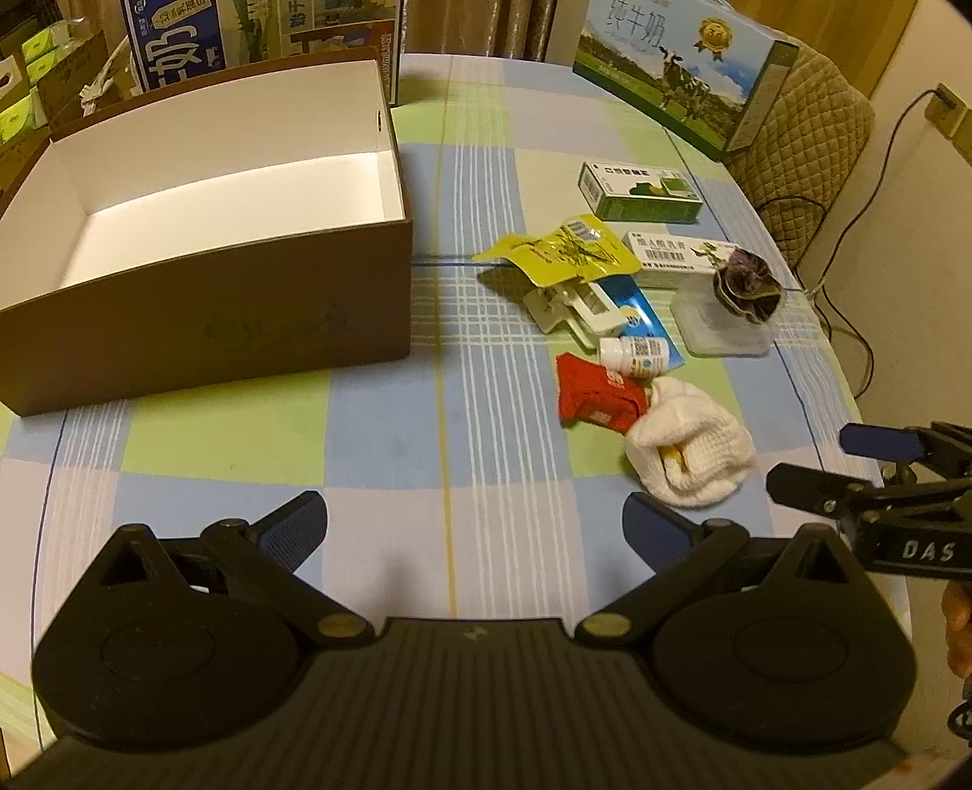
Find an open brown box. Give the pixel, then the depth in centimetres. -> 206,317, 21.1 cm
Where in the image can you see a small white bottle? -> 635,355
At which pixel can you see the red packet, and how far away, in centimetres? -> 593,394, 27.1 cm
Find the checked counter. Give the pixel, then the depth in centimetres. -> 364,436, 26.7 cm
